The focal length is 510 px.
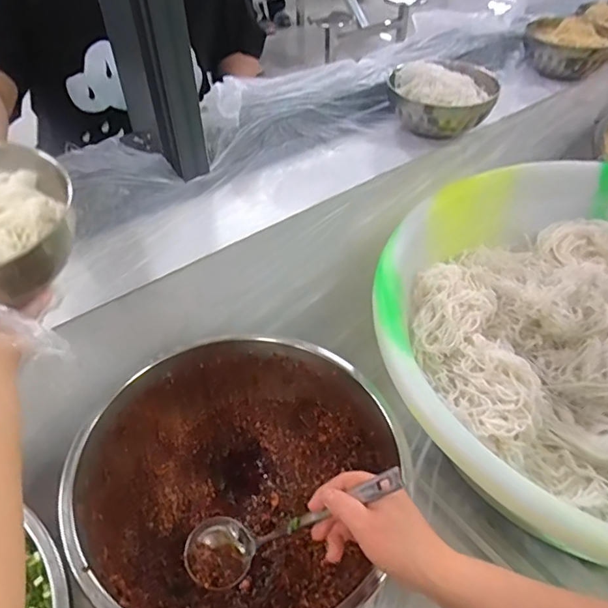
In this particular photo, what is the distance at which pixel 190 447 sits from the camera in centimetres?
65.5

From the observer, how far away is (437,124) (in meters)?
0.76

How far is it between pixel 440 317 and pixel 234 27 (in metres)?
0.62

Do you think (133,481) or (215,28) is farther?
(215,28)

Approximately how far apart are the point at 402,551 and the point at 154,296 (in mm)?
397

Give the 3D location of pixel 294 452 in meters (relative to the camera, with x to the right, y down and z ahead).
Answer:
(-0.012, 0.189, 0.643)

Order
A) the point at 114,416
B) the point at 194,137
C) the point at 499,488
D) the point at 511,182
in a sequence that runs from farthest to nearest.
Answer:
the point at 511,182
the point at 194,137
the point at 114,416
the point at 499,488

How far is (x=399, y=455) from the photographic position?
1.785 ft

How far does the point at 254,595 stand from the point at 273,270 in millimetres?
398

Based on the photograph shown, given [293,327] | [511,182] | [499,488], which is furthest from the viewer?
[511,182]

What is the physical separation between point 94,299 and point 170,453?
0.721 feet

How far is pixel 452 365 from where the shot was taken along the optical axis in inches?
25.55

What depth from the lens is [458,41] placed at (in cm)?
93.1

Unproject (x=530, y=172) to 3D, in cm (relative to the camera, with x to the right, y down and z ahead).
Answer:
(36.8, -21.4, 82.7)

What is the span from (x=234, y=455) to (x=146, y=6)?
0.53 meters

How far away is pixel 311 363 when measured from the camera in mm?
641

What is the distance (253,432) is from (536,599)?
0.39 metres

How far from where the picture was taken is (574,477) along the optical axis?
0.64m

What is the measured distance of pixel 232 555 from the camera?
49.9cm

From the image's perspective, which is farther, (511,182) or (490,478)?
(511,182)

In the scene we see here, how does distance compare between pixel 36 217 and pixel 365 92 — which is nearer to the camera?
pixel 36 217

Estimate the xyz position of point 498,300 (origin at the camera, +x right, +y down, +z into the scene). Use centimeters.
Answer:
(28.3, -0.5, 73.9)

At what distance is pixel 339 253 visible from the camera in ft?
2.53
